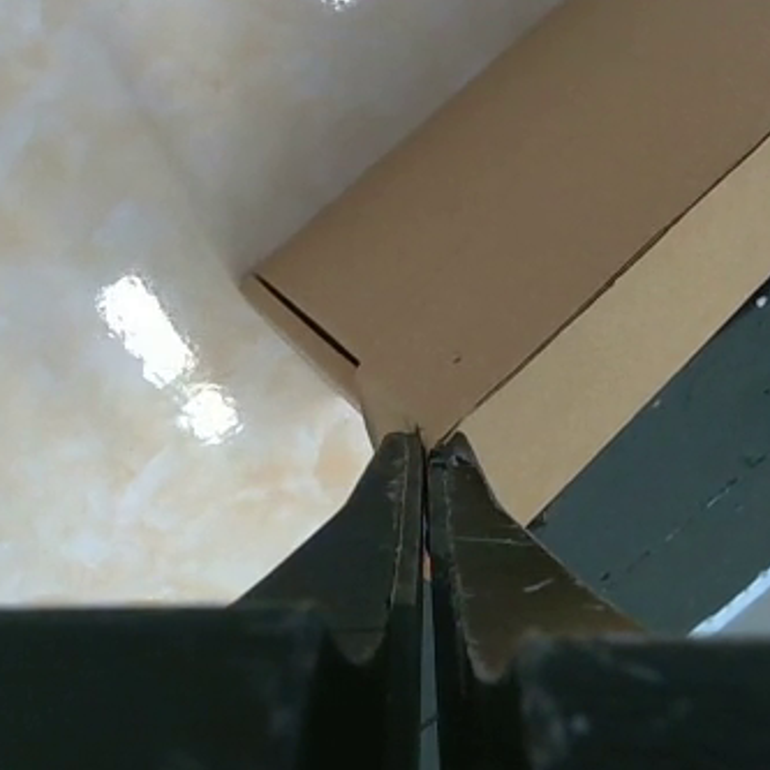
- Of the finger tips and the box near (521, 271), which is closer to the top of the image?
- The box near (521, 271).
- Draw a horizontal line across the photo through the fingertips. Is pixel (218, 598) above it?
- No.
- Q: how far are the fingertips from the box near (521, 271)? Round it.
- 4cm.
